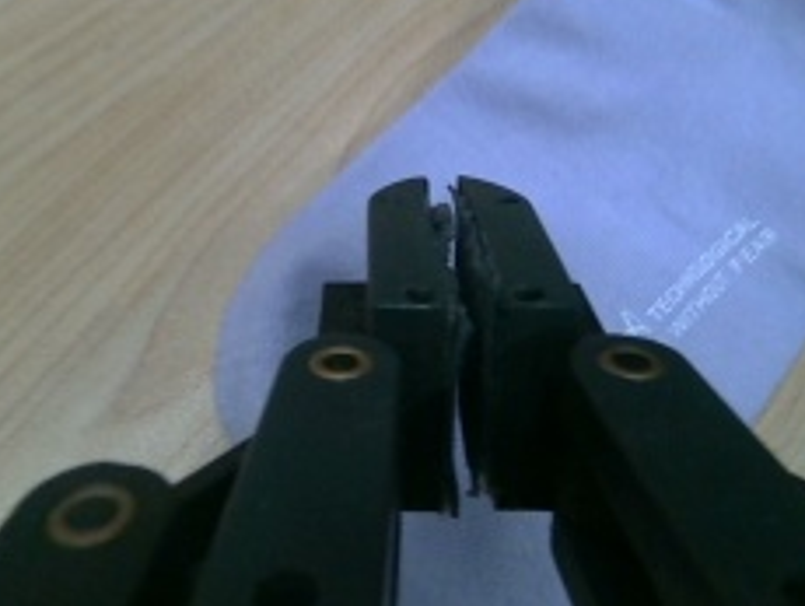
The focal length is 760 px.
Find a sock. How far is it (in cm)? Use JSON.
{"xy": [733, 85], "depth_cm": 16.4}
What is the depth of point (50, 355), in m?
0.133
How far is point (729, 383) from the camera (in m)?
0.138
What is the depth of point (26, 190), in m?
0.146
